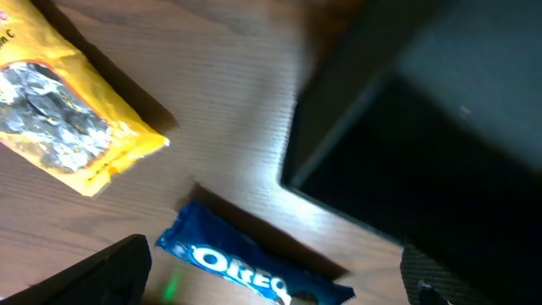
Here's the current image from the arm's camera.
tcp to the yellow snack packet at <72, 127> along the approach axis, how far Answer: 10.4 cm in the pointing direction.
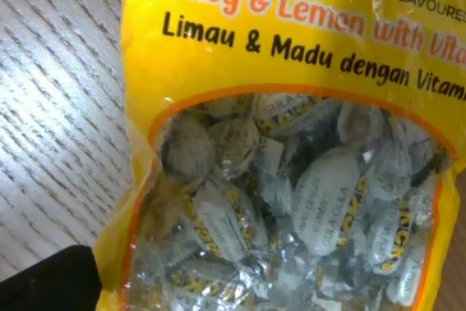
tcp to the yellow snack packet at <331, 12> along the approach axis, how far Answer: 1.5 cm in the pointing direction.
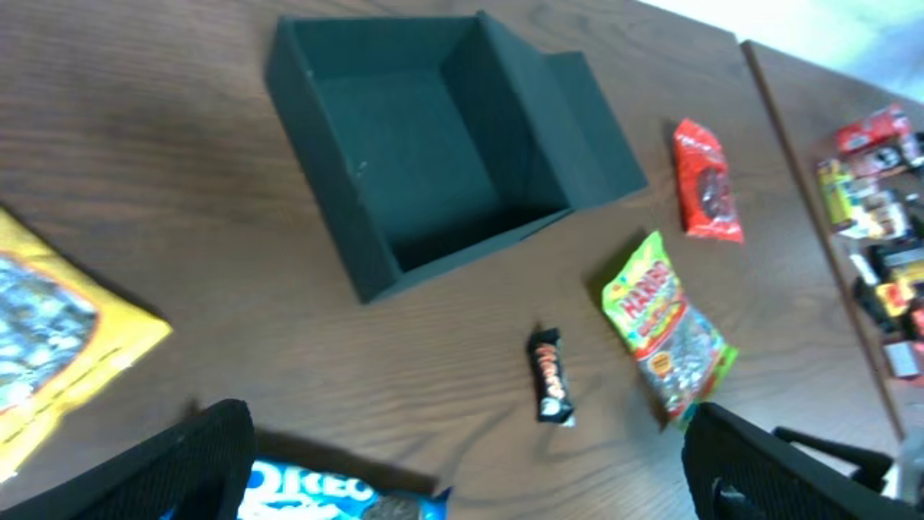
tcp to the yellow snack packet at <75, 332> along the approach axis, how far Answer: 13.9 cm in the pointing direction.
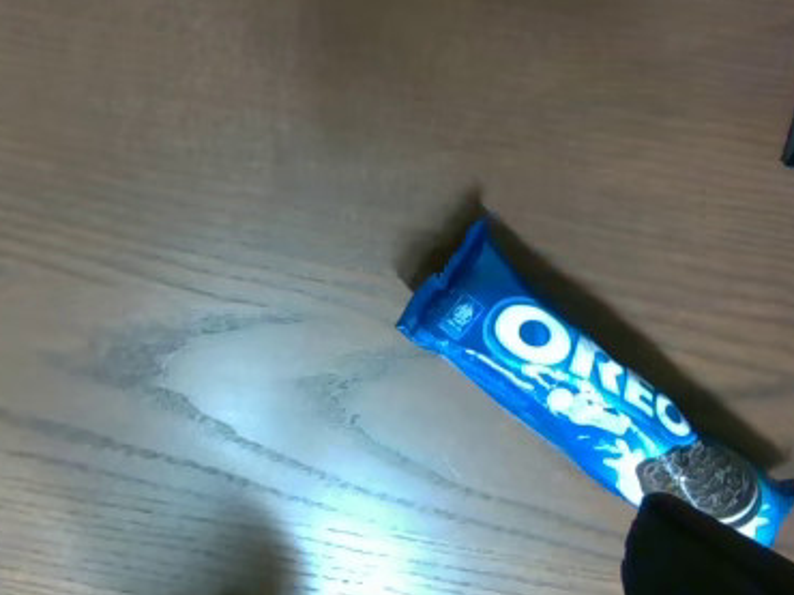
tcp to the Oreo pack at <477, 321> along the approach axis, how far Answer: 16.2 cm in the pointing direction.
